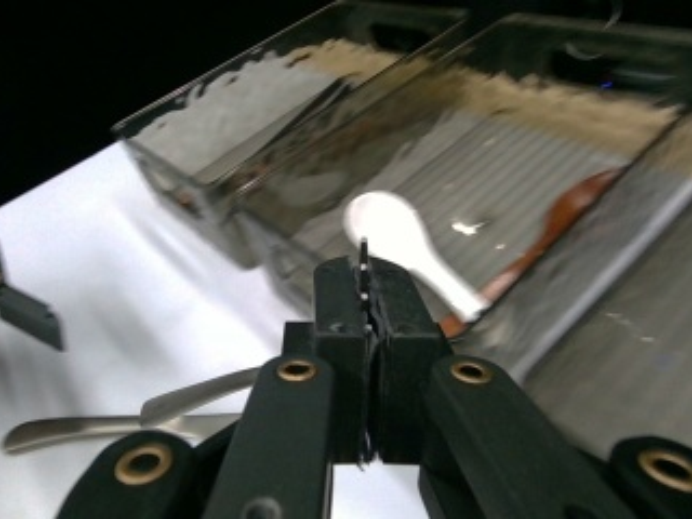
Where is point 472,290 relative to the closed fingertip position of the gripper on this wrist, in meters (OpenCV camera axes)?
(0.073, 0.012, 0.167)

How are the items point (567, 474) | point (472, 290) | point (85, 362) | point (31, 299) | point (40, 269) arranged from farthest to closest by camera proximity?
point (40, 269)
point (85, 362)
point (472, 290)
point (31, 299)
point (567, 474)

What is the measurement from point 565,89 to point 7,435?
442 mm

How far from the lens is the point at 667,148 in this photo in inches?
9.50

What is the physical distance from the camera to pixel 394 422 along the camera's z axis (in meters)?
0.077

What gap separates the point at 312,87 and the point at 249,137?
8.9 cm

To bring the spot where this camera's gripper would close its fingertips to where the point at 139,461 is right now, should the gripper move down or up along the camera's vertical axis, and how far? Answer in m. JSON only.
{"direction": "down", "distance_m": 0.017}

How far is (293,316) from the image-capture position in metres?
0.292

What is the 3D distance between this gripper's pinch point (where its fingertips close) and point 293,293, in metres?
0.163

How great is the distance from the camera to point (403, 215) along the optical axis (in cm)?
31.3

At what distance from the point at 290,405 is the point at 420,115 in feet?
1.025

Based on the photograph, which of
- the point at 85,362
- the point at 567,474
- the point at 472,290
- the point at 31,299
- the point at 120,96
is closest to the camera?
the point at 567,474

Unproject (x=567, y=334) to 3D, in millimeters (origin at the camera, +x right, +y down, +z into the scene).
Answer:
(113, 38, 250)

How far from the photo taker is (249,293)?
0.314 metres

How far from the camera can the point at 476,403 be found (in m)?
0.063

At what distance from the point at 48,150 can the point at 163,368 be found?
1.658 feet

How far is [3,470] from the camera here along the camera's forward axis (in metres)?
0.255

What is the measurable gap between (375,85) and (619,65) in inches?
6.33

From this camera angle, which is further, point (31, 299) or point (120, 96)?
point (120, 96)

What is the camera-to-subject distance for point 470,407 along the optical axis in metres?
0.062

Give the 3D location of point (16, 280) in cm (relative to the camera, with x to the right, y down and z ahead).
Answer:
(-28.2, 1.8, 38.0)

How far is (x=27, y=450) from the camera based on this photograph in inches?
10.19

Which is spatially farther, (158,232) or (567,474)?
(158,232)

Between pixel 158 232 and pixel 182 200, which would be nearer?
pixel 182 200

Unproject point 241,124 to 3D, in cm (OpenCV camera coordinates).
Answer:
(-10.2, -13.1, 44.7)

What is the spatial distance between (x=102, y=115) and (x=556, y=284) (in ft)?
2.190

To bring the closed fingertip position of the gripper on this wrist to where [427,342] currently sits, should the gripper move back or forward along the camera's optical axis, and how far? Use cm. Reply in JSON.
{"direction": "back", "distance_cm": 3.7}
